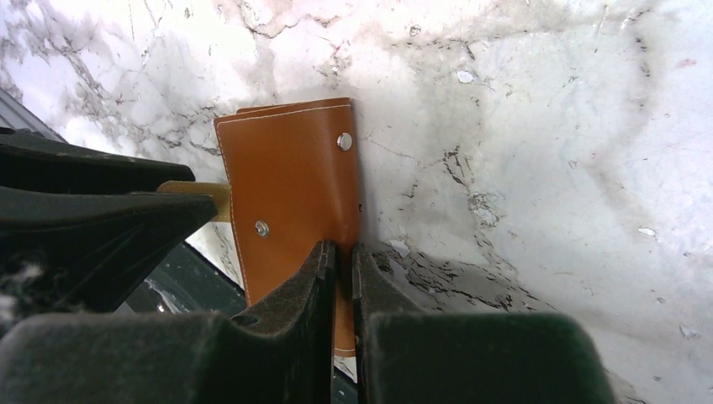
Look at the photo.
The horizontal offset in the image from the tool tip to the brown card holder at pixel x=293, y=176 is 2 cm to the left.
